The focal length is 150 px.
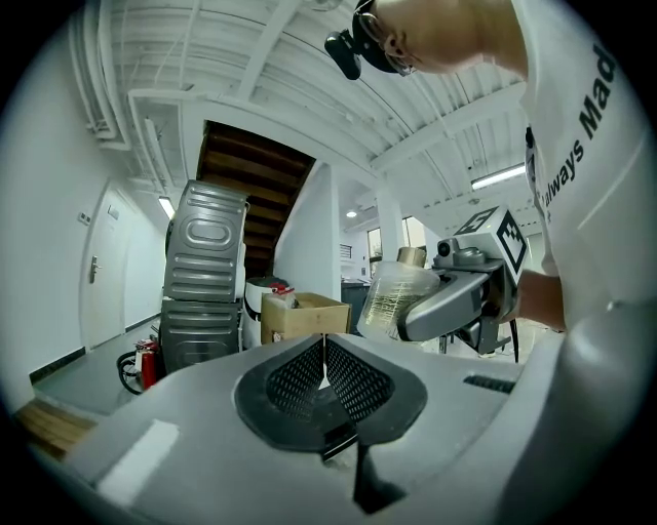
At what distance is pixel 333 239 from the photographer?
150.5 cm

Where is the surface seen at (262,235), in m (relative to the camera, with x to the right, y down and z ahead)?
(-1.076, -0.418, 2.378)

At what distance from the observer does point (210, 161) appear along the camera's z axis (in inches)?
48.97

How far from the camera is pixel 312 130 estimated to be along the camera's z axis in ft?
4.16

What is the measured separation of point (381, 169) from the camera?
1823 millimetres

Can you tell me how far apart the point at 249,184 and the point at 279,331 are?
1.77 metres

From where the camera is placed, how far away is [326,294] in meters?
1.46

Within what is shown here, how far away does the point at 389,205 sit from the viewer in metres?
1.98

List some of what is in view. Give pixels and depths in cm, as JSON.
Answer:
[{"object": "bottle", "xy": [395, 298], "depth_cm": 12.5}]

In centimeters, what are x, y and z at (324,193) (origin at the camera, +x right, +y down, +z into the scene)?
(-4.3, -77.9, 168.8)

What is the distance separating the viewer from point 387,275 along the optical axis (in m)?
0.14

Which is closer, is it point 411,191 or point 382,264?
point 382,264

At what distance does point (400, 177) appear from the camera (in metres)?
2.19

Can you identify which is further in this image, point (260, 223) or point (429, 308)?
point (260, 223)

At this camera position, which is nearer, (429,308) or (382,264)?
(429,308)

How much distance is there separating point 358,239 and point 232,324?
4.74 metres

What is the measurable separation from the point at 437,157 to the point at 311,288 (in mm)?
2491

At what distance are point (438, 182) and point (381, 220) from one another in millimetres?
1438
